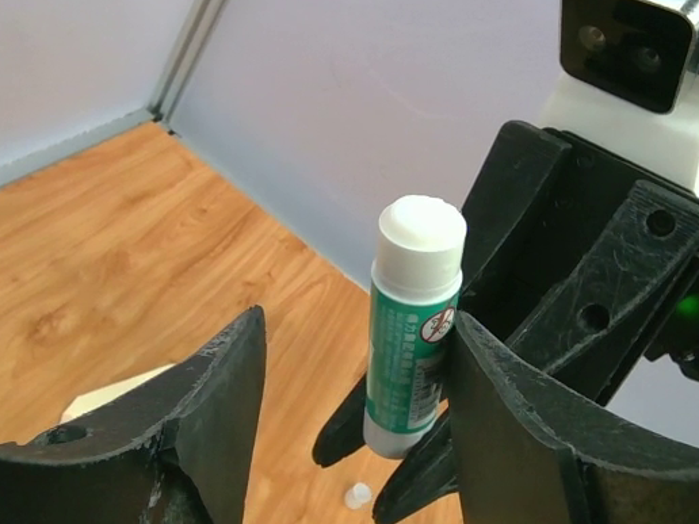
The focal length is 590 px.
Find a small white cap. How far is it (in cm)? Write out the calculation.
Location: (420, 220)
Opposite edges: (412, 297), (426, 196)
Size in the image = sqrt((426 - 412)**2 + (297 - 196)**2) = 102 px
True size ~ 2.1 cm
Distance from the camera = focal length * true size / size in the image = 590 * 2.1 / 102 = 12.1 cm
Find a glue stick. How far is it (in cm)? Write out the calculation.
Location: (416, 268)
Opposite edges: (369, 324), (448, 330)
Size in the image = sqrt((448 - 369)**2 + (330 - 324)**2) = 79 px
True size ~ 1.7 cm
Distance from the camera = focal length * true size / size in the image = 590 * 1.7 / 79 = 12.7 cm
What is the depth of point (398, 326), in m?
0.13
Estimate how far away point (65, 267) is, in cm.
60.2
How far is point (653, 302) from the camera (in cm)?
16.7
